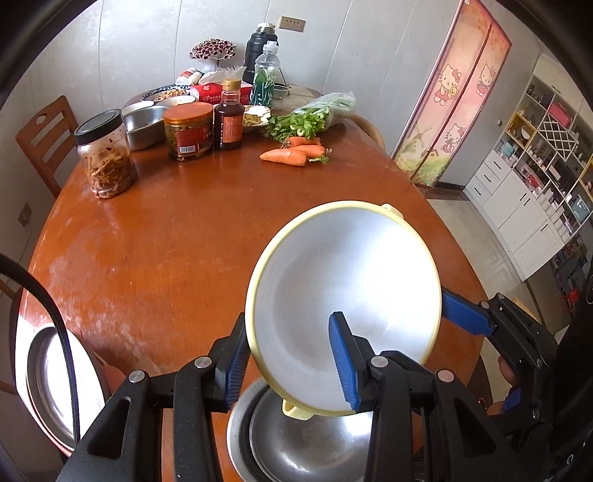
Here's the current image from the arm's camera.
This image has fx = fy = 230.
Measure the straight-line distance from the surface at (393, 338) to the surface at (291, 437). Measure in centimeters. 11.7 cm
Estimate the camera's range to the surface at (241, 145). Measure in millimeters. 464 mm
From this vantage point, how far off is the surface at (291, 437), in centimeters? 13.4 cm
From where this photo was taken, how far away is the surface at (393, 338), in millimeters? 129 mm
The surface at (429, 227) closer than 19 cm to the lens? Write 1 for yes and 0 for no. 0
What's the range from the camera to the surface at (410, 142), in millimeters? 1620 mm
